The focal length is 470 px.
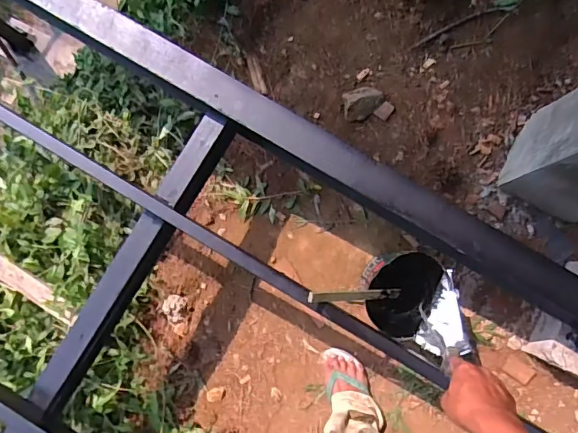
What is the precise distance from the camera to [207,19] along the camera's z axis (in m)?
1.480

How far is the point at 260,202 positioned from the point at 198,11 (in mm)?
645

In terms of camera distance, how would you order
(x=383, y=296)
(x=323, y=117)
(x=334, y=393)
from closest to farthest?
(x=383, y=296) < (x=334, y=393) < (x=323, y=117)

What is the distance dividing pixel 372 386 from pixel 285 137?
2.223ft

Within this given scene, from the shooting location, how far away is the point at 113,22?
1050mm

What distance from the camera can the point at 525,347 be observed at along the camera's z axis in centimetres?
114.5

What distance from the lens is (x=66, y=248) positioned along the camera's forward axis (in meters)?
1.342

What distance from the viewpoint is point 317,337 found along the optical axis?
4.128 ft

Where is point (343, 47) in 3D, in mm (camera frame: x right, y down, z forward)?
(153, -477, 1325)

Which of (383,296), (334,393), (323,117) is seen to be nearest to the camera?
(383,296)

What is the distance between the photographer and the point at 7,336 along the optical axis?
1314 mm

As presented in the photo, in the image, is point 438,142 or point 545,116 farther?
point 438,142

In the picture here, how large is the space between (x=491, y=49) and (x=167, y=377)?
125.0 cm

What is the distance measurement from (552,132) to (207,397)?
1087 mm

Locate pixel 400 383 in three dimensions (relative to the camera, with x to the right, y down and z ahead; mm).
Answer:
(287, 428, 1196)

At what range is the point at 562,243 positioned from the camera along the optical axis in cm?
114.2

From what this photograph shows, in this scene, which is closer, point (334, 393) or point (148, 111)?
point (334, 393)

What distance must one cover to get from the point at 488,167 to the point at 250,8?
0.836m

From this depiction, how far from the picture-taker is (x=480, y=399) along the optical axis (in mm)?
557

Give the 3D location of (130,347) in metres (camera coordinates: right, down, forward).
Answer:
(-0.440, 0.367, 1.348)

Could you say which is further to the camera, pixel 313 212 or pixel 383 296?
pixel 313 212

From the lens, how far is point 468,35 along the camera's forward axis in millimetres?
1220

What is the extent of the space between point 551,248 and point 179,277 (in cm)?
100.0
